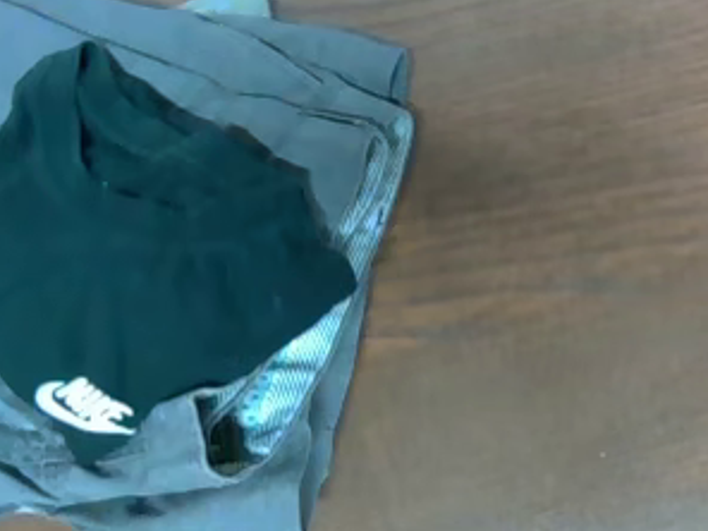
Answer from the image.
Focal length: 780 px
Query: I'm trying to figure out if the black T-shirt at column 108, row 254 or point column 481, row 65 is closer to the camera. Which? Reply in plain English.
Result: The black T-shirt at column 108, row 254, by the look of it.
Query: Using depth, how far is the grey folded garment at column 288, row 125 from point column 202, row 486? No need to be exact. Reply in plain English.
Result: I get 7 inches.
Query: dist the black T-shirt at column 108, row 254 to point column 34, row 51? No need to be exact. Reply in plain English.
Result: About 6 inches, straight-line.
